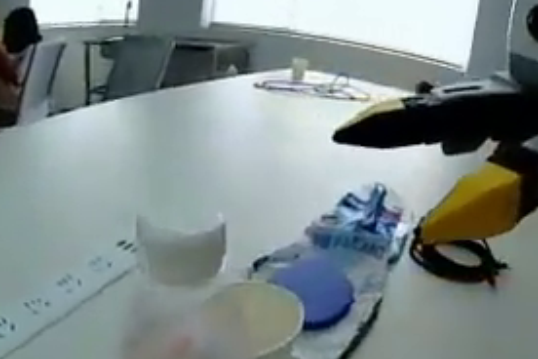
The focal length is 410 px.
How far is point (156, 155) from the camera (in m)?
0.698
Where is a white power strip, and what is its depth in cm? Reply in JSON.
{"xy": [18, 322], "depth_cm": 31.2}
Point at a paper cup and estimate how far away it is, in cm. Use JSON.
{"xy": [269, 309], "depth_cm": 25.9}
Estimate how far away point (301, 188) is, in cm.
63.4
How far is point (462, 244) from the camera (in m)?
0.520
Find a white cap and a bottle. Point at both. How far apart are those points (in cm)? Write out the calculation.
White cap: pixel (178, 258), depth ≈ 13.7 cm
Bottle: pixel (186, 342), depth ≈ 15.1 cm
Difference across the image ≈ 3.3 cm
Depth difference = 15.1 - 13.7 = 1.4 cm
Straight-line distance = √(difference across the image² + depth difference²) = √(3.3² + 1.4²) = 3.6 cm
